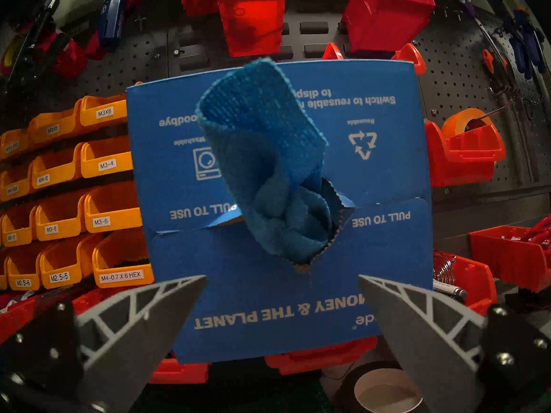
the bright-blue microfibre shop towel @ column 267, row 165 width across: 45 mm
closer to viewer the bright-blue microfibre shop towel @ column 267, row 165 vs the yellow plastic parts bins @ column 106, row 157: the bright-blue microfibre shop towel
